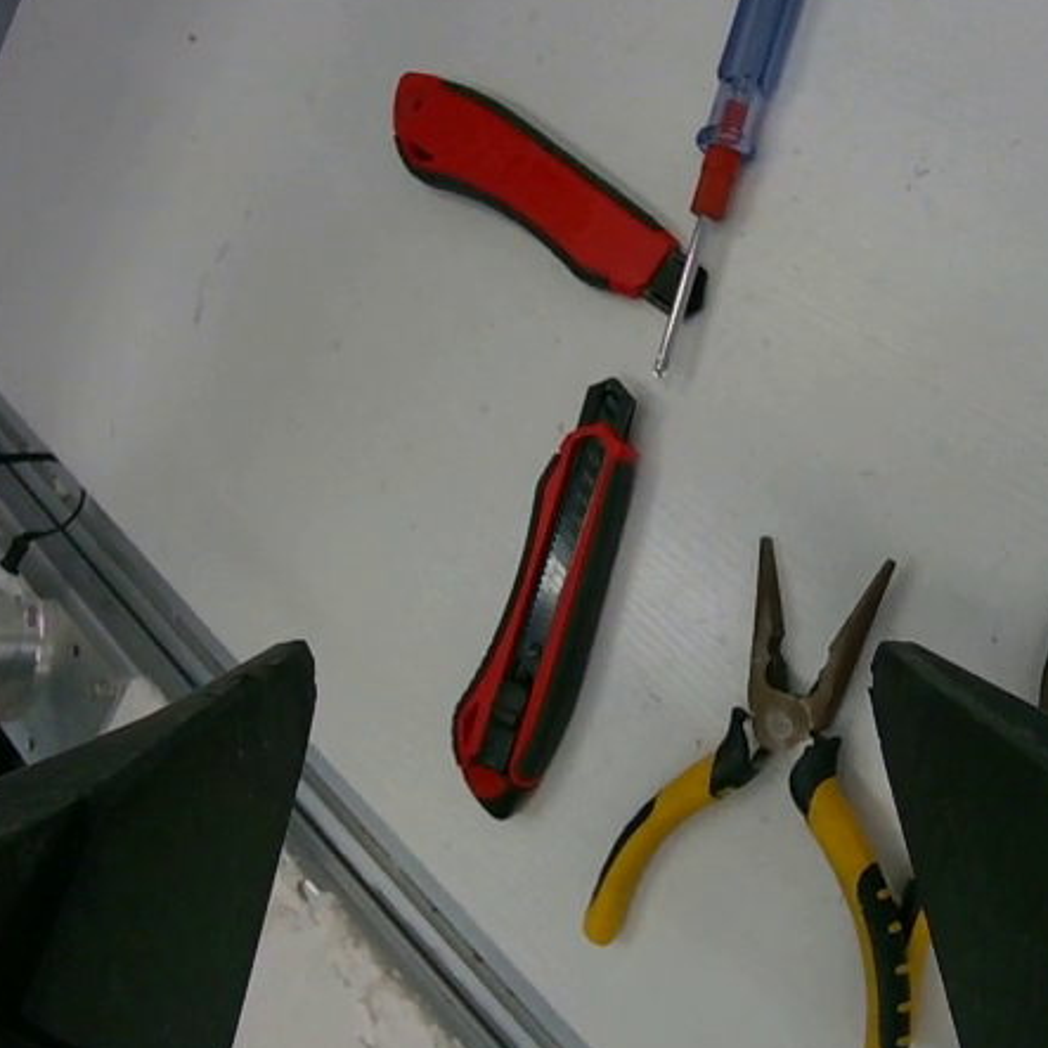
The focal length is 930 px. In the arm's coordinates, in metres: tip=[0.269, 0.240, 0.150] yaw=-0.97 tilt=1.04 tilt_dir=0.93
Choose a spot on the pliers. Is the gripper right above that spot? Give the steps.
Pliers: pixel (774, 720)
Going straight down, the gripper lands at: (836, 646)
Gap right in the image: about -0.020 m
Gap up in the image: about -0.022 m
Image right, in the arm's axes = (cos(yaw), sin(yaw)) = (cos(-0.97), sin(-0.97)) = (0.565, -0.825)
Image up, in the arm's axes = (-sin(yaw), cos(yaw)) = (0.825, 0.565)
Move = gap right * image right + gap up * image up = -0.020 * (0.565, -0.825) + (-0.022) * (0.825, 0.565) = (-0.029, 0.004) m
Target = tip + move = (0.269, 0.240) + (-0.029, 0.004) = (0.240, 0.244) m
Length of the move = sqrt((-0.029)^2 + 0.004^2) = 0.029 m
Lined up (within 0.02 m)? 0.029 >= 0.02, so no
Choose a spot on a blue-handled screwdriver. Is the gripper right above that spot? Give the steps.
Blue-handled screwdriver: pixel (765, 15)
Going straight down, the gripper lands at: (836, 646)
Gap right in the image: about -0.015 m
Gap up in the image: about 0.205 m
Image right, in the arm's axes = (cos(yaw), sin(yaw)) = (cos(-0.97), sin(-0.97)) = (0.565, -0.825)
Image up, in the arm's axes = (-sin(yaw), cos(yaw)) = (0.825, 0.565)
Move = gap right * image right + gap up * image up = -0.015 * (0.565, -0.825) + 0.205 * (0.825, 0.565) = (0.161, 0.128) m
Target = tip + move = (0.269, 0.240) + (0.161, 0.128) = (0.430, 0.368) m
Length of the move = sqrt(0.161^2 + 0.128^2) = 0.206 m
Lined up (within 0.02 m)? 0.206 >= 0.02, so no
